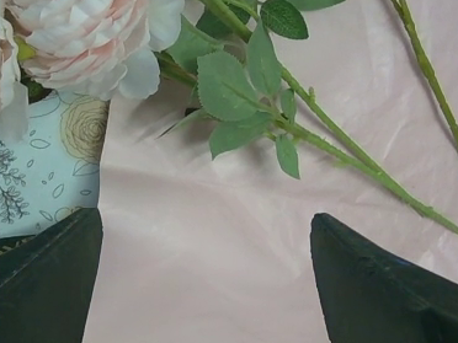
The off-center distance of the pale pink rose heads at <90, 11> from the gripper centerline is 4 cm to the left.
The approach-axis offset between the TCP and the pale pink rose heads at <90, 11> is 8 cm.
